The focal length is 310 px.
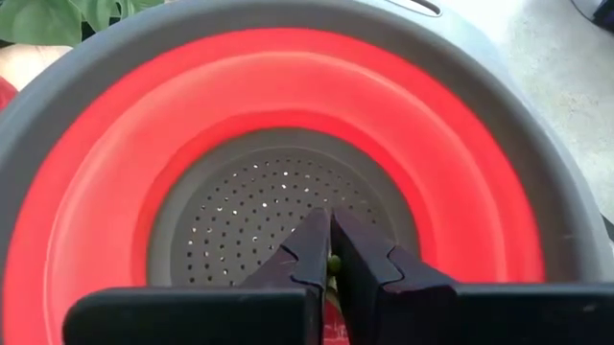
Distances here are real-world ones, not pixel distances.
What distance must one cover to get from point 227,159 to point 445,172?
116mm

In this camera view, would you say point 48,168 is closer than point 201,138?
Yes

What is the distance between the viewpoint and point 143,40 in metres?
0.131

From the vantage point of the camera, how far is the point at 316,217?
9.5 cm

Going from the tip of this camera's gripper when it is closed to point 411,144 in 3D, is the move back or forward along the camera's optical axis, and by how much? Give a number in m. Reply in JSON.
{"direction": "forward", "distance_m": 0.047}

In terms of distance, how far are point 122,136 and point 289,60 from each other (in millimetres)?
86

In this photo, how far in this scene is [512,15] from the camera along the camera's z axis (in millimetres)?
1911

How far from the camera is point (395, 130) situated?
0.160 meters

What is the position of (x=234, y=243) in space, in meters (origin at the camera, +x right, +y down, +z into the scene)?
(-0.038, 0.040, 0.168)

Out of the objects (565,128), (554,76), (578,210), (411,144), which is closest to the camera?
(578,210)

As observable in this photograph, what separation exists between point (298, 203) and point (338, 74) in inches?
2.90

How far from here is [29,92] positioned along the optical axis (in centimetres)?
10.9

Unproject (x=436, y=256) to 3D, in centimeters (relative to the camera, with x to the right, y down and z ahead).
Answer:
(6.0, 4.0, 14.3)

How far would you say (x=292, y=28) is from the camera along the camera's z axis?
0.495ft

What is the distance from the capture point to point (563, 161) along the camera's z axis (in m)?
0.109

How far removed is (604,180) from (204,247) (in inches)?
72.77

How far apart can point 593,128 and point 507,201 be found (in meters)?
1.949

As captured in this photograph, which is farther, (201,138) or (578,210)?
(201,138)

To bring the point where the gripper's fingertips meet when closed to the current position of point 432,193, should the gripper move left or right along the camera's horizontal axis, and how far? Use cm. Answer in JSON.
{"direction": "right", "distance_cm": 5.0}

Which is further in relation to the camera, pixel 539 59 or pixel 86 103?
pixel 539 59

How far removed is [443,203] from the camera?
144 millimetres

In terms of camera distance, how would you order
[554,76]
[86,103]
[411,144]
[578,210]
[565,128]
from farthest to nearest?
[554,76] → [565,128] → [411,144] → [86,103] → [578,210]

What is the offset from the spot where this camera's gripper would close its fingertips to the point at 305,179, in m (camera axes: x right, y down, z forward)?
(-0.010, -0.013, 0.076)

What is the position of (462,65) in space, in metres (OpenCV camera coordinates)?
(0.066, -0.044, 0.131)

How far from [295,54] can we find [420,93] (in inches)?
2.53

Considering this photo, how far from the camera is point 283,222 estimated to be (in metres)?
0.175

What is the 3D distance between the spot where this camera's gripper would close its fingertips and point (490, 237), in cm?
6.5
